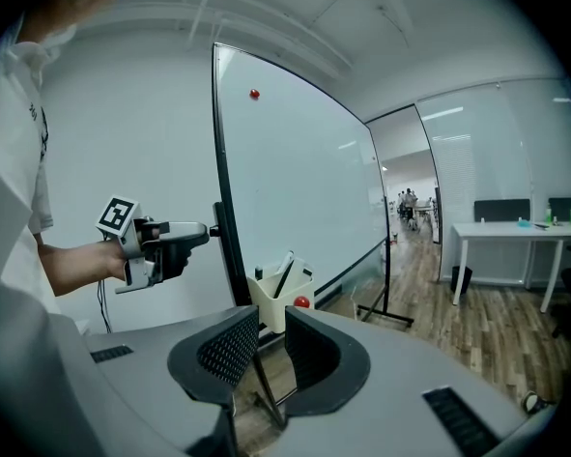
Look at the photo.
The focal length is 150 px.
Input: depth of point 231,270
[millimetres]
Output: around 298 mm
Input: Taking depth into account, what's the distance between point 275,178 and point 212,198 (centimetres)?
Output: around 76.7 cm
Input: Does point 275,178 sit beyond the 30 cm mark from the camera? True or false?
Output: true
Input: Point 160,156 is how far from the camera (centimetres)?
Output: around 73.7 cm
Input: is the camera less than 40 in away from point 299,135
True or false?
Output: true
